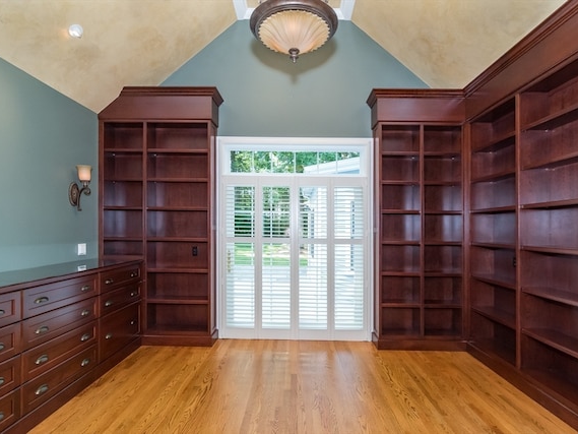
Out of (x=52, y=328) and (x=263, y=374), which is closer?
(x=52, y=328)

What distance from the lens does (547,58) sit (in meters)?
2.41

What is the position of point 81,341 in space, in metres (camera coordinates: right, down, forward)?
(-1.66, 1.00, 2.69)

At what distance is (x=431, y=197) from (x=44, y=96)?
3.98 meters

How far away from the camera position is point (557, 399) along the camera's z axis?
7.61 feet

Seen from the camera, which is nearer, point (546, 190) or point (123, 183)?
point (546, 190)

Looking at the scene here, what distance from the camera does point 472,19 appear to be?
9.31ft

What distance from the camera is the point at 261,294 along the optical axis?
12.8ft

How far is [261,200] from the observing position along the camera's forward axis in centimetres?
389

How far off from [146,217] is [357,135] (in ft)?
8.44

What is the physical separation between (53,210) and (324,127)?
113 inches

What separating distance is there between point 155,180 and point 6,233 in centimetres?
142

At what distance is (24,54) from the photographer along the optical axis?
2629mm

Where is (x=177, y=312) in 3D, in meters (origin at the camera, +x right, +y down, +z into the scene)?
(-1.33, 1.14, 3.97)

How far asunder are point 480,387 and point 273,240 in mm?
2405

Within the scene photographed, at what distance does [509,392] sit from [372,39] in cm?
379

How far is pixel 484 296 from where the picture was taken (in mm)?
3497

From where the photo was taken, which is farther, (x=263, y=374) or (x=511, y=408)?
(x=263, y=374)

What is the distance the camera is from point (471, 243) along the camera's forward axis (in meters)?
3.51

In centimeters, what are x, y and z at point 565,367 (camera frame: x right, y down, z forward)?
(223, 121, 263)

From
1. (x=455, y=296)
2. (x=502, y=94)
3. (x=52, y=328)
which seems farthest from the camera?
(x=455, y=296)

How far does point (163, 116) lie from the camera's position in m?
3.69

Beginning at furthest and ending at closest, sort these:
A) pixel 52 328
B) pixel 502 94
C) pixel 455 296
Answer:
pixel 455 296
pixel 502 94
pixel 52 328
